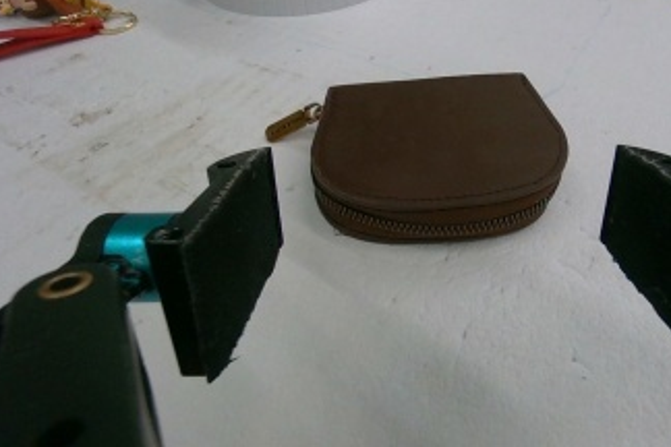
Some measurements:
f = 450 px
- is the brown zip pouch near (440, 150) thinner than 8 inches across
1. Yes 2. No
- 1. Yes
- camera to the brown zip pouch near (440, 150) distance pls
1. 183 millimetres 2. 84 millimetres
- 1. 183 millimetres
